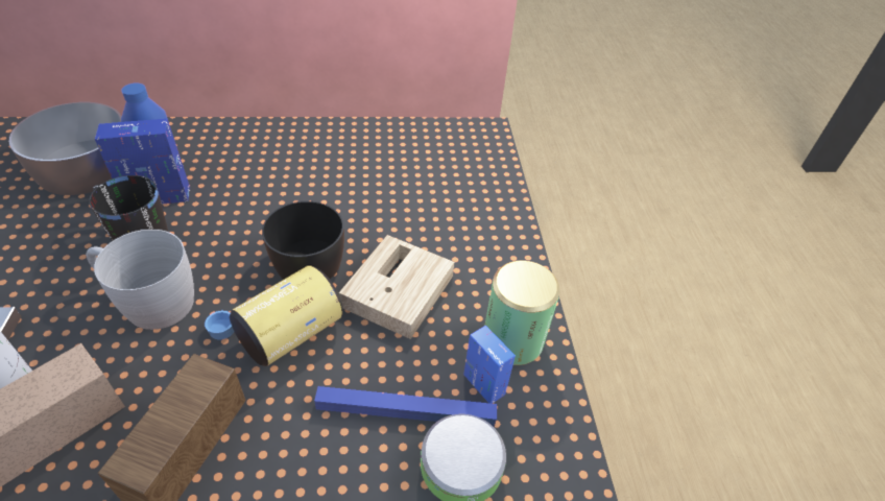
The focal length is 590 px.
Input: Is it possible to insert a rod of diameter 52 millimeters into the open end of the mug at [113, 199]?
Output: yes
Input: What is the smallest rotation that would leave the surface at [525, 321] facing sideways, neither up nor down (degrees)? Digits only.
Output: 0
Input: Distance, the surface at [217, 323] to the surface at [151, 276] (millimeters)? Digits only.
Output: 116
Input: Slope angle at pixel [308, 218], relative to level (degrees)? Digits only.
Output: 84
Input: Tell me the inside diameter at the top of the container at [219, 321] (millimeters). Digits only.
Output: 28
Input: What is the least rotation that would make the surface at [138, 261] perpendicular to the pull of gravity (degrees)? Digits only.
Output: 84
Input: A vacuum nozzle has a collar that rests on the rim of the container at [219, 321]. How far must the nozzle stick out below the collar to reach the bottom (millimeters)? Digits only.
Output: 12
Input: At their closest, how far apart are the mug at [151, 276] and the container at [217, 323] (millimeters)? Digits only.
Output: 32
